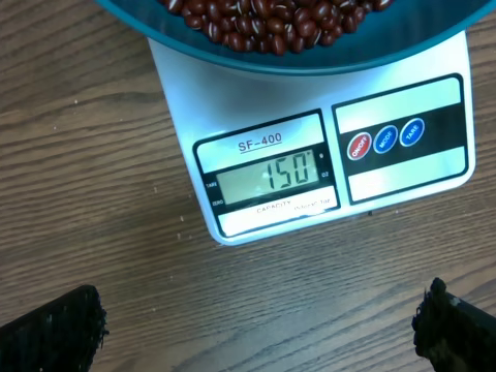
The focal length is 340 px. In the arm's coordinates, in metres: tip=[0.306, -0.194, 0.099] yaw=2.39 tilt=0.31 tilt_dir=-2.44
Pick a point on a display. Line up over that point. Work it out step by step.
Display: pixel (281, 174)
Spot straight below the gripper: (260, 222)
Offset right in the image: about 0.012 m
Offset up in the image: about 0.027 m
Image right, in the arm's axes = (cos(yaw), sin(yaw)) = (cos(2.39), sin(2.39)) = (-0.731, 0.683)
Image up, in the arm's axes = (-sin(yaw), cos(yaw)) = (-0.683, -0.731)
Move = offset right * image right + offset up * image up = 0.012 * (-0.731, 0.683) + 0.027 * (-0.683, -0.731) = (-0.027, -0.012) m
Target = tip + move = (0.306, -0.194) + (-0.027, -0.012) = (0.279, -0.206) m
Length of the move = sqrt((-0.027)^2 + (-0.012)^2) = 0.030 m
Lined up before the move (within 0.02 m)? 0.030 >= 0.02, so no
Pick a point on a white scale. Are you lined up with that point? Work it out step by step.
White scale: pixel (313, 149)
Spot straight below the gripper: (260, 222)
Offset right in the image: about 0.028 m
Offset up in the image: about 0.041 m
Image right, in the arm's axes = (cos(yaw), sin(yaw)) = (cos(2.39), sin(2.39)) = (-0.731, 0.683)
Image up, in the arm's axes = (-sin(yaw), cos(yaw)) = (-0.683, -0.731)
Move = offset right * image right + offset up * image up = 0.028 * (-0.731, 0.683) + 0.041 * (-0.683, -0.731) = (-0.048, -0.011) m
Target = tip + move = (0.306, -0.194) + (-0.048, -0.011) = (0.258, -0.205) m
Length of the move = sqrt((-0.048)^2 + (-0.011)^2) = 0.049 m
Lined up (within 0.02 m)? 0.049 >= 0.02, so no
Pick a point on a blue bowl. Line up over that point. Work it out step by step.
Blue bowl: pixel (416, 24)
Spot straight below the gripper: (260, 222)
Offset right in the image: about 0.050 m
Offset up in the image: about 0.085 m
Image right, in the arm's axes = (cos(yaw), sin(yaw)) = (cos(2.39), sin(2.39)) = (-0.731, 0.683)
Image up, in the arm's axes = (-sin(yaw), cos(yaw)) = (-0.683, -0.731)
Move = offset right * image right + offset up * image up = 0.050 * (-0.731, 0.683) + 0.085 * (-0.683, -0.731) = (-0.095, -0.028) m
Target = tip + move = (0.306, -0.194) + (-0.095, -0.028) = (0.211, -0.222) m
Length of the move = sqrt((-0.095)^2 + (-0.028)^2) = 0.099 m
Lined up before the move (within 0.02 m)? 0.099 >= 0.02, so no
